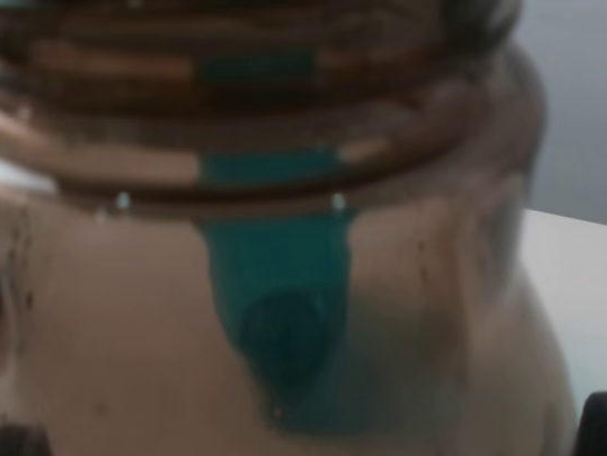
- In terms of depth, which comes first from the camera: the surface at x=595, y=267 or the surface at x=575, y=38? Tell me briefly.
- Pretty sure it's the surface at x=595, y=267.
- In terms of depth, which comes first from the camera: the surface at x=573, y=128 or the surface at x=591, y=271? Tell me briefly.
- Pretty sure it's the surface at x=591, y=271.
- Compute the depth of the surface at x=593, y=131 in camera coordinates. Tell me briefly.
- Roughly 0.487 metres from the viewpoint.
